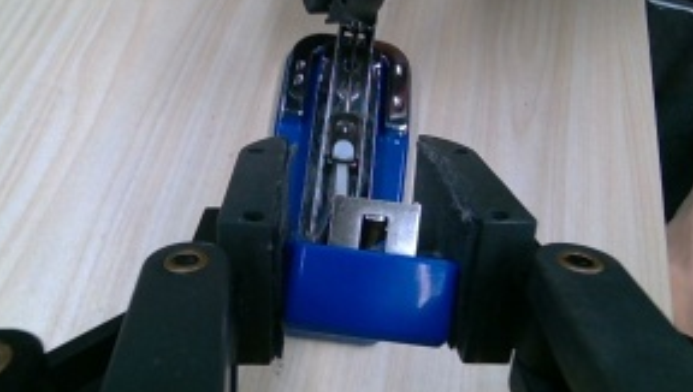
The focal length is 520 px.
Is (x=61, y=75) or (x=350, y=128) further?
(x=61, y=75)

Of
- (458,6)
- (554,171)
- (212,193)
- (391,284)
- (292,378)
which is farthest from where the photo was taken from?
(458,6)

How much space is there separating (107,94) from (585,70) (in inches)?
9.07

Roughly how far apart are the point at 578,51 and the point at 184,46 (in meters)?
0.20

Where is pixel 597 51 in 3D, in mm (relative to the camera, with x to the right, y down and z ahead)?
(129, -74, 273)

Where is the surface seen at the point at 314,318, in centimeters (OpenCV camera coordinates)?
(-0.5, 1.8, 7.8)

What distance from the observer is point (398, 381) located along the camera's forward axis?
188 millimetres

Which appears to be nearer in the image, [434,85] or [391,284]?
[391,284]

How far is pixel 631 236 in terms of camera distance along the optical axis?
0.739ft

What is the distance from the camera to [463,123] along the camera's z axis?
24.1cm

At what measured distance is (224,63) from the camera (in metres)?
0.24

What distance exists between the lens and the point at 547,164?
237 millimetres

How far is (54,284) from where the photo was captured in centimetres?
18.8

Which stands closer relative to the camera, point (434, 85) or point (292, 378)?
point (292, 378)

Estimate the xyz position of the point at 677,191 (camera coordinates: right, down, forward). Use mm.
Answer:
(167, -3, 272)

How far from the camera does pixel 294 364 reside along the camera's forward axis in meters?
0.19

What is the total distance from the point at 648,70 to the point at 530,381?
0.826ft

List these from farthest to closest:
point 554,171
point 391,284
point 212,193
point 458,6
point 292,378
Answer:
1. point 458,6
2. point 554,171
3. point 212,193
4. point 292,378
5. point 391,284

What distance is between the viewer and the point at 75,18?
0.798 ft

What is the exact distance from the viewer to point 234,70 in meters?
0.24

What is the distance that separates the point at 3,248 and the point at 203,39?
0.13m

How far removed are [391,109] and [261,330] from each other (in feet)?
0.51

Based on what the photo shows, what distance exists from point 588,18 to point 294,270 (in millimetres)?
269
